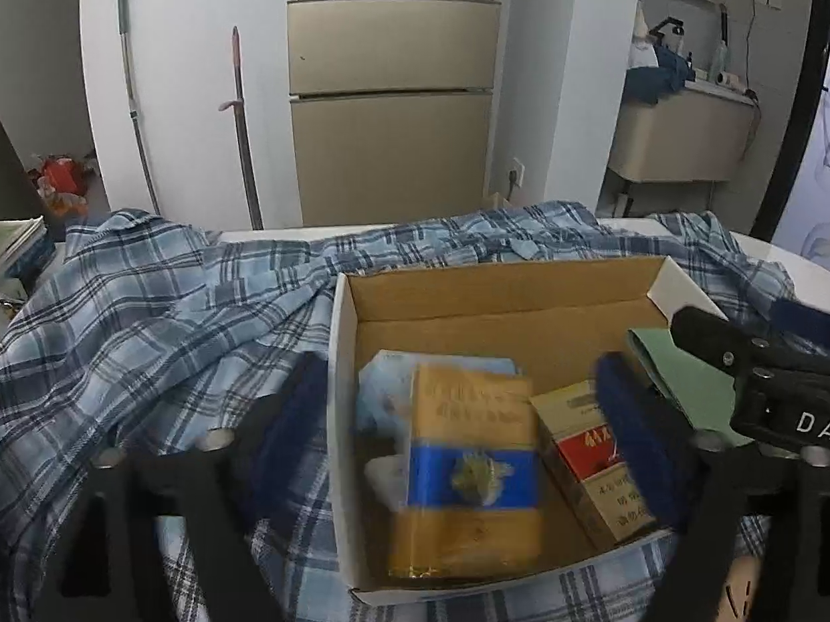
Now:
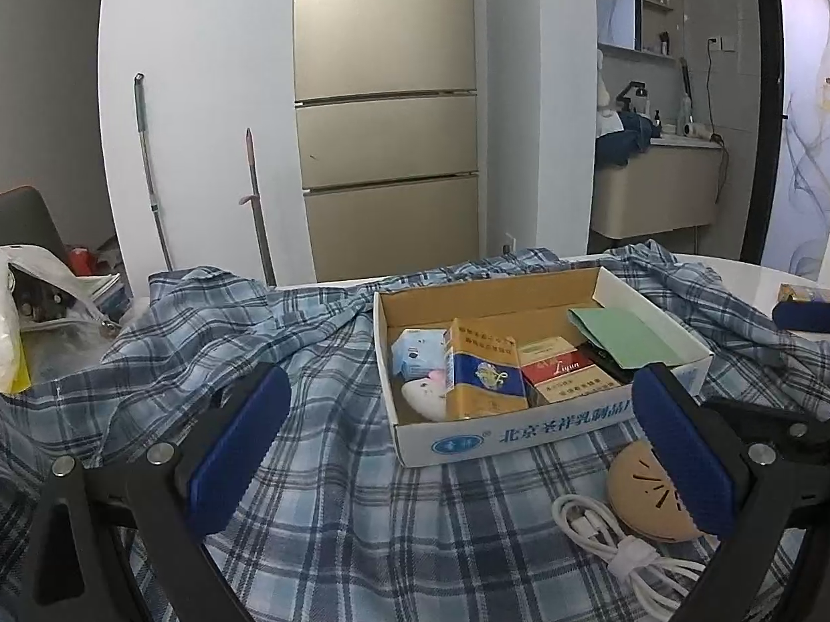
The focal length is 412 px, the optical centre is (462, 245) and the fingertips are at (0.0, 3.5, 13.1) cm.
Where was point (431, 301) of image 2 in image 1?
[424, 290]
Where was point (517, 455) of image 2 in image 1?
[539, 587]
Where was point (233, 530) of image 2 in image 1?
out of view
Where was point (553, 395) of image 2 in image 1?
[608, 503]
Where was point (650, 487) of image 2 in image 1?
out of view
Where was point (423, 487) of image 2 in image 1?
out of view
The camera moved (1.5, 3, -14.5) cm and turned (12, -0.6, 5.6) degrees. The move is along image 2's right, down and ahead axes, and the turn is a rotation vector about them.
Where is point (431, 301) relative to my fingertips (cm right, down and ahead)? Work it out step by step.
In image 1: (424, 290)
Lens distortion: small
Without the rotation = (424, 290) rotated by (-12, 0.6, -5.6) degrees = (436, 384)
Shift in y = 384 - 301 = 83 px
Pixels from centre = 384 - 245 = 139 px
Depth = (focal length · move down - pixels from centre · move ahead) / shift = (412 · 3 - 139 · (-14.5)) / 83 = (1236 - (-2015.5)) / 83 = 3251.5 / 83 = 39.2 cm
Right of the camera = (x - centre x) · depth / focal length = (431 - 462) · 39.2 / 412 = -2.9 cm
Down from the camera = (y - centre y) · depth / focal length = (301 - 245) · 39.2 / 412 = 5.3 cm
From the fingertips = (right, down, depth) - fingertips = (-2.9, 5.3, 39.2) - (0.0, 3.5, 13.1) = (-2.9, 1.8, 26.1) cm
Is that point where the fingertips would close? no
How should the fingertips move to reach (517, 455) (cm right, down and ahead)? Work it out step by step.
In image 1: (539, 587)
Lens distortion: too large to triangulate
Depth ≈ 24.4 cm
Right of the camera ≈ 3.6 cm
Down from the camera ≈ 13.8 cm
From the fingertips = (right, down, depth) - fingertips = (3.6, 13.8, 24.4) - (0.0, 3.5, 13.1) = (3.6, 10.3, 11.3) cm
Is that point where the fingertips would close? no
